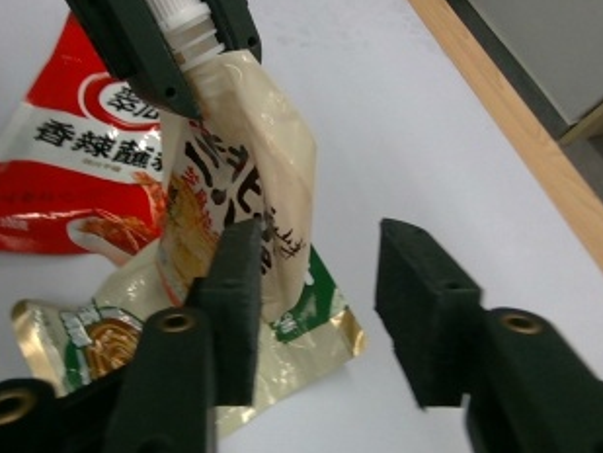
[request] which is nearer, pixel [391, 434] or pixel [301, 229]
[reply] pixel [301, 229]
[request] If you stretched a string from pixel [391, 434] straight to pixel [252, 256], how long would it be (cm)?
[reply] 23.3
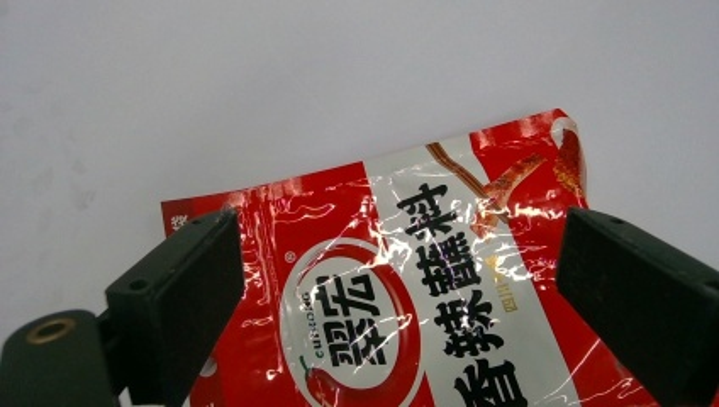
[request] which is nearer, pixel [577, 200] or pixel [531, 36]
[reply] pixel [577, 200]
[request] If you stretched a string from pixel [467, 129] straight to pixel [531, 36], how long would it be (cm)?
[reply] 8.3
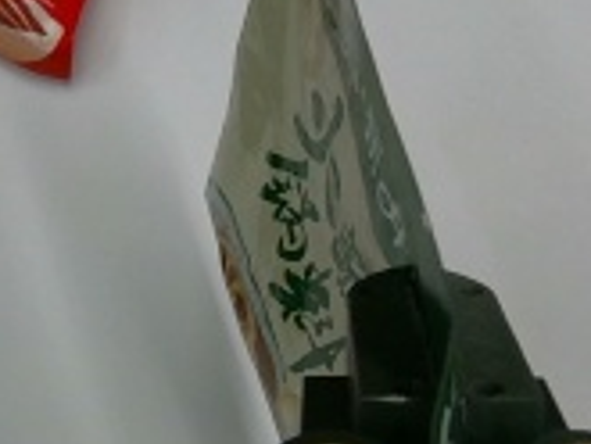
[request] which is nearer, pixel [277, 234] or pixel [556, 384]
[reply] pixel [277, 234]
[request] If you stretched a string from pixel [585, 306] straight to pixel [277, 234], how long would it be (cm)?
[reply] 21.0
